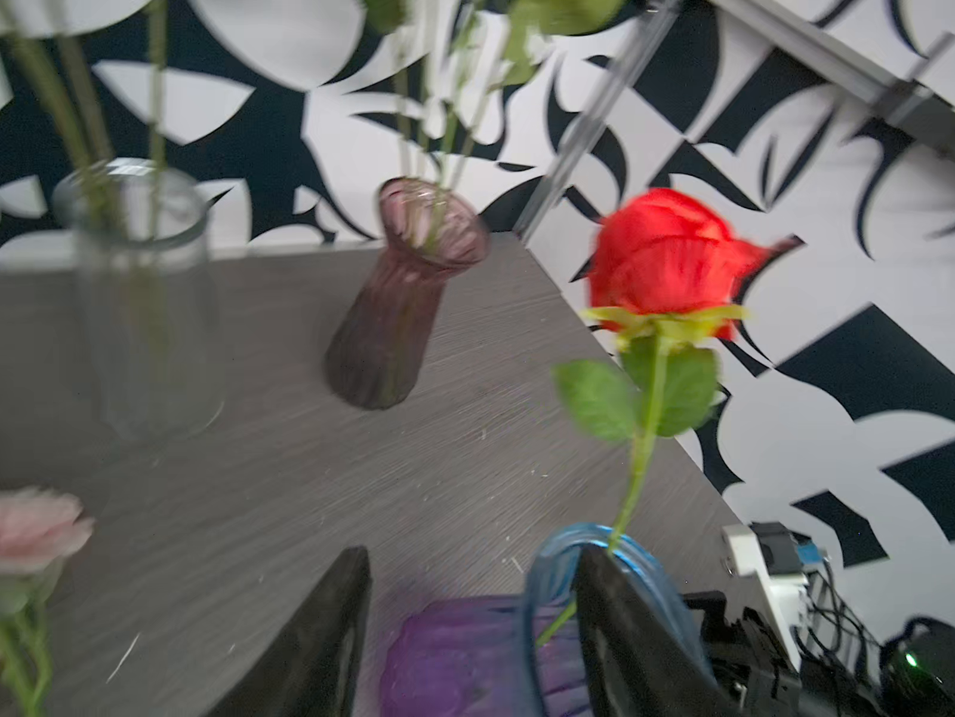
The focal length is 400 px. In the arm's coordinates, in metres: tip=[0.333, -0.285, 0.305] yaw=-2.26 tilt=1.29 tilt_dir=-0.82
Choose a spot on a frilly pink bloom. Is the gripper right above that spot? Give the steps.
Frilly pink bloom: at (14, 531)
Going straight down, the gripper lands at: (298, 711)
Offset right in the picture ≈ -0.187 m
Offset up in the picture ≈ 0.068 m
Picture right, in the arm's axes = (cos(yaw), sin(yaw)) = (cos(-2.26), sin(-2.26)) = (-0.636, -0.772)
Picture up, in the arm's axes = (-sin(yaw), cos(yaw)) = (0.772, -0.636)
Move = offset right × picture right + offset up × picture up = -0.187 × (-0.636, -0.772) + 0.068 × (0.772, -0.636) = (0.171, 0.101) m
Target = tip + move = (0.333, -0.285) + (0.171, 0.101) = (0.504, -0.184) m
Distance to move = √(0.171² + 0.101²) = 0.199 m
Lined up (within 0.02 m)? 0.199 ≥ 0.02, so no
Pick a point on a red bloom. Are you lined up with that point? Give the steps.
Red bloom: at (671, 260)
Going straight down, the gripper lands at: (298, 711)
Offset right in the picture ≈ 0.098 m
Offset up in the picture ≈ 0.135 m
Picture right, in the arm's axes = (cos(yaw), sin(yaw)) = (cos(-2.26), sin(-2.26)) = (-0.636, -0.772)
Picture up, in the arm's axes = (-sin(yaw), cos(yaw)) = (0.772, -0.636)
Move = offset right × picture right + offset up × picture up = 0.098 × (-0.636, -0.772) + 0.135 × (0.772, -0.636) = (0.042, -0.162) m
Target = tip + move = (0.333, -0.285) + (0.042, -0.162) = (0.375, -0.447) m
Distance to move = √(0.042² + (-0.162)²) = 0.167 m
Lined up (within 0.02 m)? 0.167 ≥ 0.02, so no
